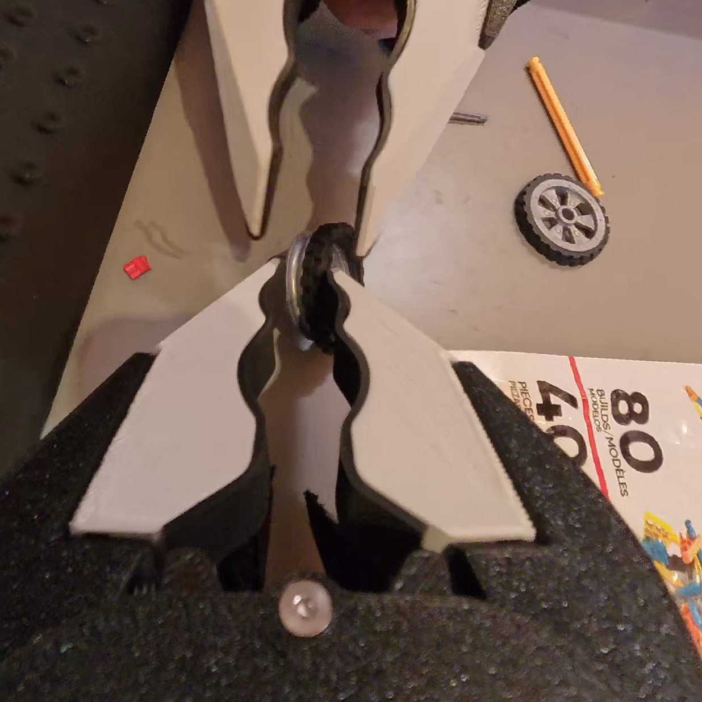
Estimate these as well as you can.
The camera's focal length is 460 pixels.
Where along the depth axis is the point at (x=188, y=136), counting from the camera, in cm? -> 18.2
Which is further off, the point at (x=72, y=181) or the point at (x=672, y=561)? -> point at (x=672, y=561)
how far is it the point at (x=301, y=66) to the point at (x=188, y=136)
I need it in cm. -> 7.0
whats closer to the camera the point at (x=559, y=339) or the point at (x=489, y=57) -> point at (x=559, y=339)
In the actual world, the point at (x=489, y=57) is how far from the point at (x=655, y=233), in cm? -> 12.6
